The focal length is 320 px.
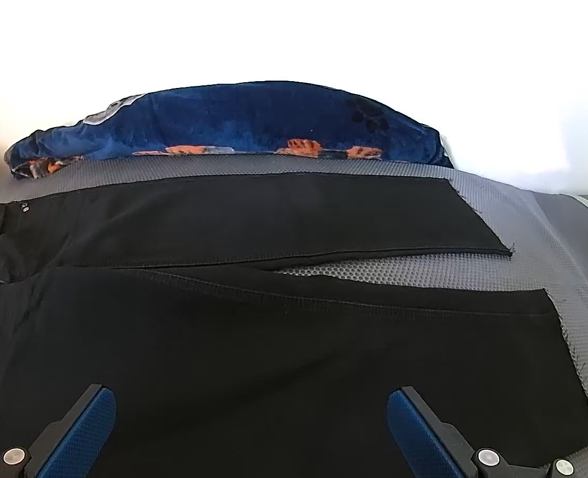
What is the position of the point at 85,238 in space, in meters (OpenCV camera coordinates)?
(-0.233, -0.009, 0.314)

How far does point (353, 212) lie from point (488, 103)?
0.423 m

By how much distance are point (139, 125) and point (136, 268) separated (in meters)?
0.309

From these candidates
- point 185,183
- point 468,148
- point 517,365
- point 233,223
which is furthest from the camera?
point 468,148

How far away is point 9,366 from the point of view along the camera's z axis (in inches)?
7.23

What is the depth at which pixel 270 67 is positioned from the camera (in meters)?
0.514

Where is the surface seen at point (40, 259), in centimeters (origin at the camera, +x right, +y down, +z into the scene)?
(-29.0, 1.2, 29.3)

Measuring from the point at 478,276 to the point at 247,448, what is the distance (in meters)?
0.300

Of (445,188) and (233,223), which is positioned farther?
(445,188)

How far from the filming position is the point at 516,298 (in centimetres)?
29.6

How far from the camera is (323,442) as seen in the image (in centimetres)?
17.6

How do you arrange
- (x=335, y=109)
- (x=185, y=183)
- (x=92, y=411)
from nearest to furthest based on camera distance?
(x=92, y=411) < (x=185, y=183) < (x=335, y=109)

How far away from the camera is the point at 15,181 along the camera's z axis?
19.45 inches

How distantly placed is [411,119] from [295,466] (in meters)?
0.561

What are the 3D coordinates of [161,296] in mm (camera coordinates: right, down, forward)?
(-109, 45, 247)

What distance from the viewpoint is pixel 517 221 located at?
1.476ft

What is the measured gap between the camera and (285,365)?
0.220m

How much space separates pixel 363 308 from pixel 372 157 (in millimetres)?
334

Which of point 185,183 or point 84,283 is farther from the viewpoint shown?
point 185,183

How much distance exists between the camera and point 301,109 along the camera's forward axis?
1.602ft

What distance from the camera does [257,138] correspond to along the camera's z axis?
49.6 centimetres

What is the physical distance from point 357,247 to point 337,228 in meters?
0.035

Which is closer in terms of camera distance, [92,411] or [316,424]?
[92,411]
